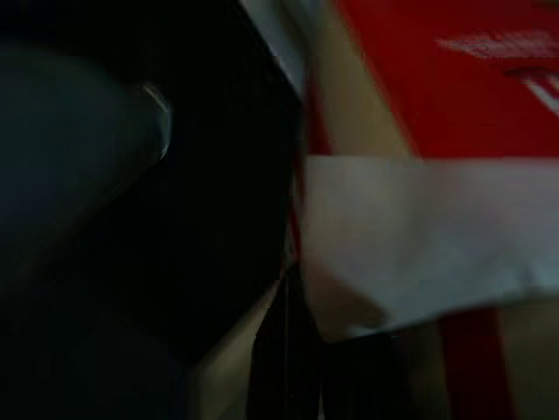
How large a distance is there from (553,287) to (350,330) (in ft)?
0.125

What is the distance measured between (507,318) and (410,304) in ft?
0.064

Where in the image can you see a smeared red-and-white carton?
[418,192]

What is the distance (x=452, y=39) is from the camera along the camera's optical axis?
0.362 ft

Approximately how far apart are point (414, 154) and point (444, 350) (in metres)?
0.041

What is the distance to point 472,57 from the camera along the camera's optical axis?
106mm

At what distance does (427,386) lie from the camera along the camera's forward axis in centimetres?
7.0

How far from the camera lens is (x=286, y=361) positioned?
6.9cm

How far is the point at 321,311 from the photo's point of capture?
0.071 m

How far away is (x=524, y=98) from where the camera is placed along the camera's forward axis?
9.4 cm

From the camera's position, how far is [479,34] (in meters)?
0.112

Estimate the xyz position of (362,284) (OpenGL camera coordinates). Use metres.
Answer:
(0.016, -0.015, -0.068)

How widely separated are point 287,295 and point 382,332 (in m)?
0.020

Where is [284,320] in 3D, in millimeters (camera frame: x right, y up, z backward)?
(1, -23, -72)

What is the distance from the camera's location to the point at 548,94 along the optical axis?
0.302ft
